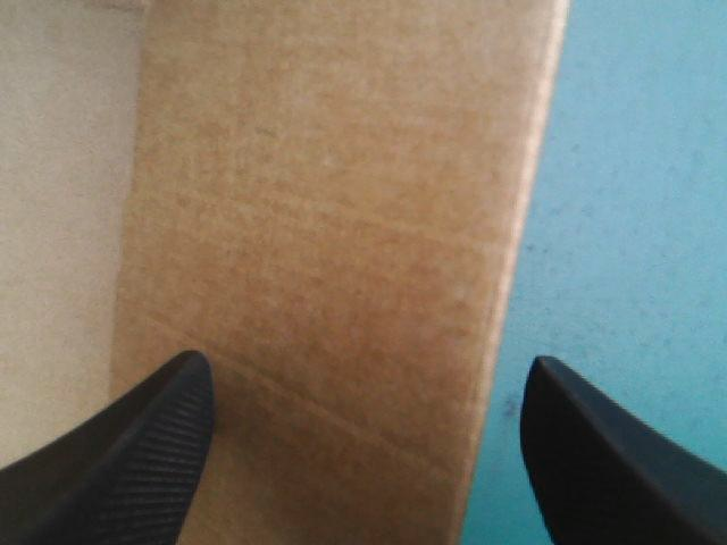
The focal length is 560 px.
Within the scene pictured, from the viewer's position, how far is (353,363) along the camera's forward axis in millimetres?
102

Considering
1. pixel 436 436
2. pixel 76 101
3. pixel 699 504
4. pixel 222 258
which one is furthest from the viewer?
pixel 76 101

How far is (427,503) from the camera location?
3.68 inches

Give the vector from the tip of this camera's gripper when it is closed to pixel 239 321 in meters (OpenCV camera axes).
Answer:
(-0.028, -0.016, 0.001)

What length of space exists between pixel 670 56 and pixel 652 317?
91mm

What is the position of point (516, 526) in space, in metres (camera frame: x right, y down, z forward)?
(0.058, 0.105, 0.212)

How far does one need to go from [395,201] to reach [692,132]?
0.503 feet

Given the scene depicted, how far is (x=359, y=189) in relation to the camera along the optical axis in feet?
0.326

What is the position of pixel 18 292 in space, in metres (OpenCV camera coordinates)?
(-0.119, 0.016, 0.196)

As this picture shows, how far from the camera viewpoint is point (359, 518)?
0.103 meters

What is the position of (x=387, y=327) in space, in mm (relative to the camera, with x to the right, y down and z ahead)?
(4, 14, 97)

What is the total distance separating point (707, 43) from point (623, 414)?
0.159 meters

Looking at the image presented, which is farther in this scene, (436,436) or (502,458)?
(502,458)

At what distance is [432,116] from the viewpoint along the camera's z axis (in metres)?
0.089

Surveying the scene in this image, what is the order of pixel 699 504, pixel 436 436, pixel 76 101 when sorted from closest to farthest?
pixel 699 504, pixel 436 436, pixel 76 101

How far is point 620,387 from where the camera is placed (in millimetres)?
207

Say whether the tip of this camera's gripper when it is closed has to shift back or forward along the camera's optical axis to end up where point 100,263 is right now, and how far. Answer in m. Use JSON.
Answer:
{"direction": "forward", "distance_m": 0.073}

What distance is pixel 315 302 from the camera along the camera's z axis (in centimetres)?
10.7

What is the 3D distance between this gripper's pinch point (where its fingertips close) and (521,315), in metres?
0.099

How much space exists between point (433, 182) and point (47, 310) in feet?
0.539

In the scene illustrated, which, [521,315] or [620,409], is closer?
[620,409]

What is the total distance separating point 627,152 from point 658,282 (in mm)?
48

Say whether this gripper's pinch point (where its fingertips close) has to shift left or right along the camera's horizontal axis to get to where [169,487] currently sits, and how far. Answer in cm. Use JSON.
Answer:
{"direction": "left", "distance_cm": 3.5}

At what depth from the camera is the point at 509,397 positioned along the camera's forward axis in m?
0.206

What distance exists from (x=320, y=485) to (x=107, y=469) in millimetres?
45

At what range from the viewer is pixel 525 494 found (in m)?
0.211
